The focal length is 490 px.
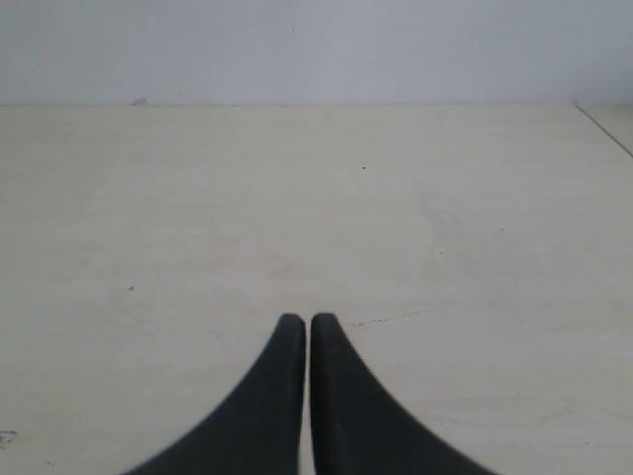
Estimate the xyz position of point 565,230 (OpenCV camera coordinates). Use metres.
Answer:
(0.213, 0.011, 0.419)

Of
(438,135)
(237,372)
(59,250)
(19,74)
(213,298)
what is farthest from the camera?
(19,74)

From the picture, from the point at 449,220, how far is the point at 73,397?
312mm

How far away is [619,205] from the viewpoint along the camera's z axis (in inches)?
17.66

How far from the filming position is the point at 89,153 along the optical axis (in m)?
0.53

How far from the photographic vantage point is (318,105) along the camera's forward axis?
0.66 meters

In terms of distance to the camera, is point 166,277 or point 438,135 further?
point 438,135

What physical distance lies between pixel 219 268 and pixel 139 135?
0.27m

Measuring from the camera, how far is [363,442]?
6.6 centimetres

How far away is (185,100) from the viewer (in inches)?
25.86

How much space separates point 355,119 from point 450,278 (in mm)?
301

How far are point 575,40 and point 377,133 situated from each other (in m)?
0.28

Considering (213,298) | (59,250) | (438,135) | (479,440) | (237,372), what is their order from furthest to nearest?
(438,135), (59,250), (213,298), (237,372), (479,440)

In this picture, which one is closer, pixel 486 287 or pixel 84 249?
pixel 486 287

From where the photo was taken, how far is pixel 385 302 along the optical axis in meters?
0.35

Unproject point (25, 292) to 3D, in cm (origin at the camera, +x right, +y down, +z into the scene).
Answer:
(-21.1, 5.4, 35.8)

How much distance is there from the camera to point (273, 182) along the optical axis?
0.48 meters

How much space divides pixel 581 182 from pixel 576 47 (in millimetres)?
231

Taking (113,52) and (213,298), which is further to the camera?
(113,52)

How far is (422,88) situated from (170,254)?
16.35 inches

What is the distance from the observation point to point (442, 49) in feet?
2.02

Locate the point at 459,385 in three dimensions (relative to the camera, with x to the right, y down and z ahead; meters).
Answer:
(0.085, 0.099, 0.290)

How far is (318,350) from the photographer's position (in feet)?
0.32
